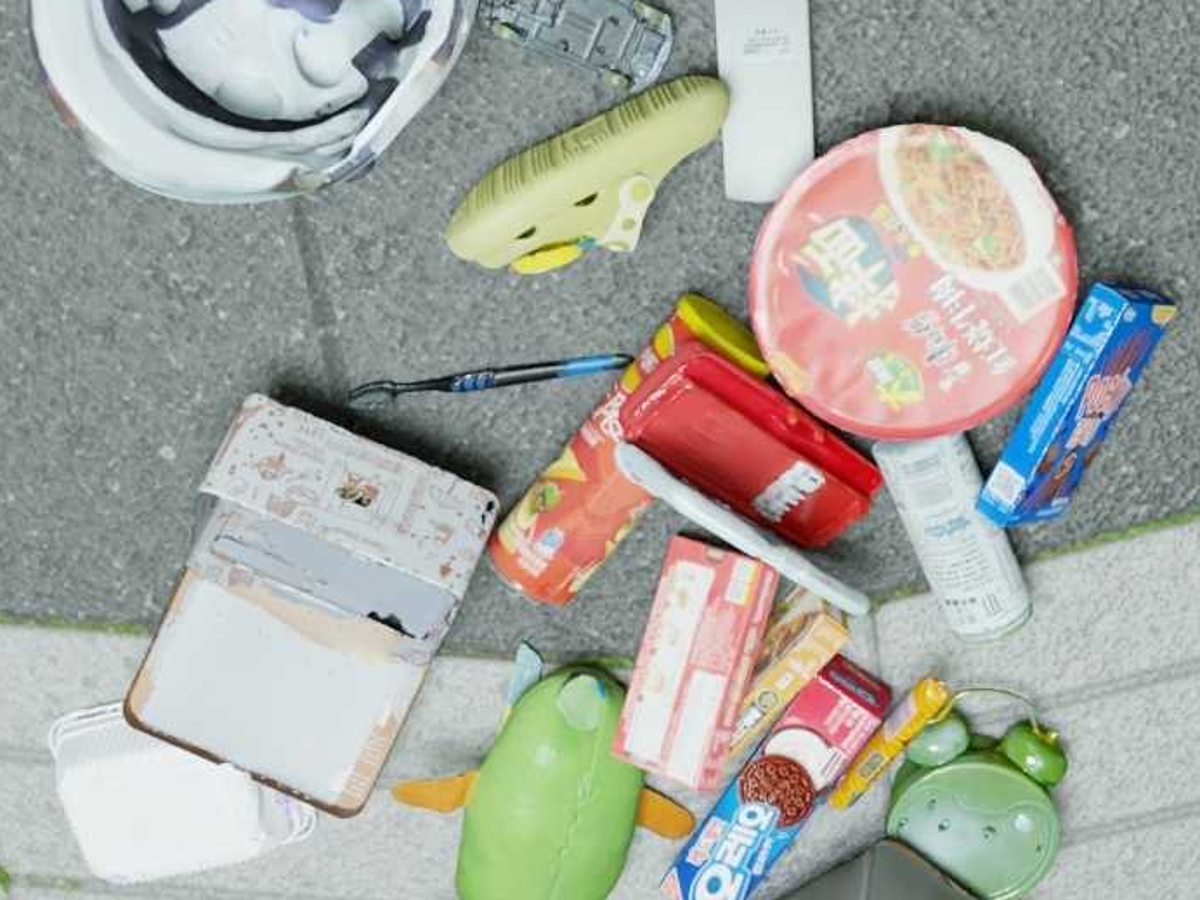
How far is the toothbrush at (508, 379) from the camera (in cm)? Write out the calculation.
Edge pixels: (348, 399), (630, 356)
Real span across the view ≈ 18.5 cm
Apparent span = √((630 − 348)² + (399 − 356)²) = 285 px
Focal length ≈ 1590 px
Distance = focal length × real span ÷ apparent span = 1590 × 18.5 ÷ 285 = 103.2 cm
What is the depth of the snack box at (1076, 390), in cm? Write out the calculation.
Edge pixels: (1140, 288), (1006, 526)
Real span across the view ≈ 16.8 cm
Apparent span = √((1140 − 1006)² + (526 − 288)²) = 273 px
Distance = focal length × real span ÷ apparent span = 1590 × 16.8 ÷ 273 = 97.8 cm
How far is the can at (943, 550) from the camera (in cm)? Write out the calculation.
Edge pixels: (916, 440), (1001, 637)
Real span across the view ≈ 13.8 cm
Apparent span = √((1001 − 916)² + (637 − 440)²) = 215 px
Distance = focal length × real span ÷ apparent span = 1590 × 13.8 ÷ 215 = 102.1 cm
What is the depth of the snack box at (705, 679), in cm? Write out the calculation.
Edge pixels: (729, 550), (660, 780)
Real span across the view ≈ 15.7 cm
Apparent span = √((729 − 660)² + (780 − 550)²) = 240 px
Distance = focal length × real span ÷ apparent span = 1590 × 15.7 ÷ 240 = 104.0 cm
